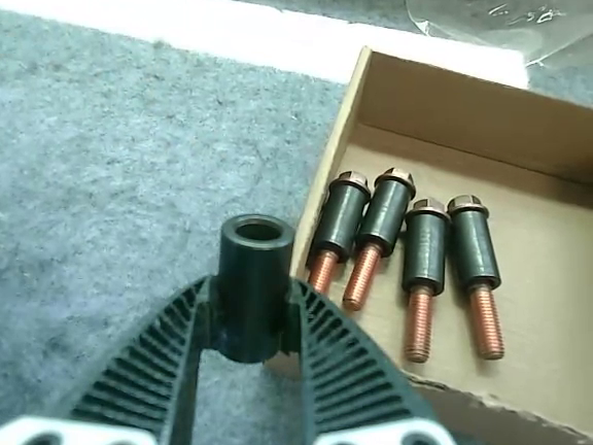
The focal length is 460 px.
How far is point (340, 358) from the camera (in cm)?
9.4
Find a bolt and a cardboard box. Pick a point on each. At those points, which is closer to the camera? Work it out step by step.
Bolt: pixel (480, 278), depth ≈ 20.1 cm
Cardboard box: pixel (514, 147), depth ≈ 25.2 cm
Compare the depths: 20.1 < 25.2
Closer to the camera: bolt
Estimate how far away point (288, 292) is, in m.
0.119
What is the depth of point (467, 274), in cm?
20.4
